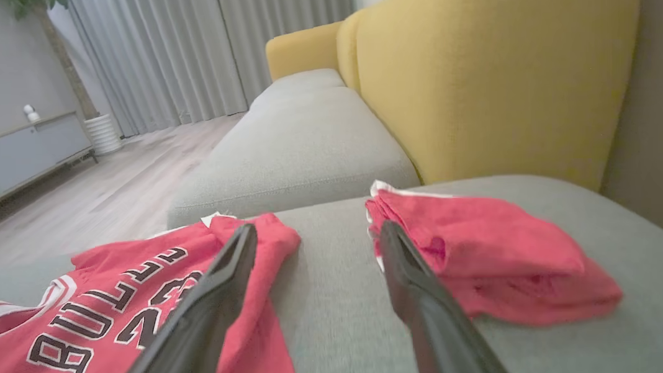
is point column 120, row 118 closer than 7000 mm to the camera Yes
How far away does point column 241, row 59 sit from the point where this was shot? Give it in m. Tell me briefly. The range from the camera to point column 241, row 59 is 3.550 m.
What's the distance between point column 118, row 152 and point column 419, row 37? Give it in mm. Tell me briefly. As the crow flies, point column 118, row 152 to point column 419, row 37 is 3376 mm.
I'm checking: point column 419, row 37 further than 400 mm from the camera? Yes
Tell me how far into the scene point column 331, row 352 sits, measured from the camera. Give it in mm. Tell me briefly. Point column 331, row 352 is at a depth of 217 mm.
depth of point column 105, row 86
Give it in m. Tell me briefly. The depth of point column 105, row 86 is 3.513 m.
